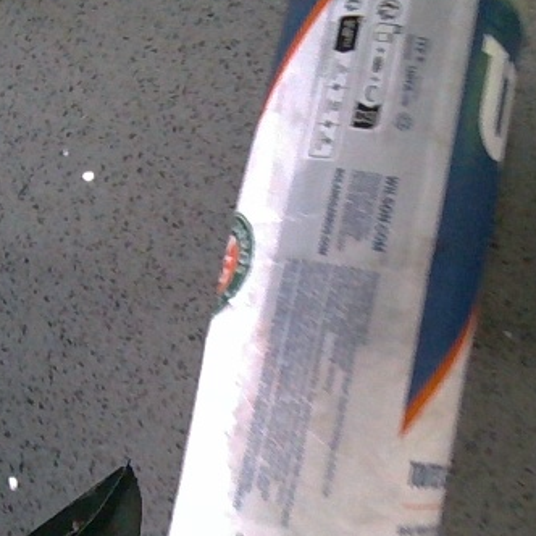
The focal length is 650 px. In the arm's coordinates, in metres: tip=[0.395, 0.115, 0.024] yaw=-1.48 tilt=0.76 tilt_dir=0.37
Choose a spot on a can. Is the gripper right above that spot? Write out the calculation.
Can: pixel (305, 522)
Where the gripper would land: (440, 484)
Gap right in the image ≈ -0.028 m
Gap up in the image ≈ -0.009 m
Image right, in the arm's axes = (cos(yaw), sin(yaw)) = (cos(-1.48), sin(-1.48)) = (0.091, -0.996)
Image up, in the arm's axes = (-sin(yaw), cos(yaw)) = (0.996, 0.091)
Move = gap right * image right + gap up * image up = -0.028 * (0.091, -0.996) + (-0.009) * (0.996, 0.091) = (-0.012, 0.027) m
New position = tip + move = (0.395, 0.115) + (-0.012, 0.027) = (0.383, 0.142) m
Distance to move = sqrt((-0.012)^2 + 0.027^2) = 0.030 m
Lined up (within 0.02 m)? 0.030 >= 0.02, so no
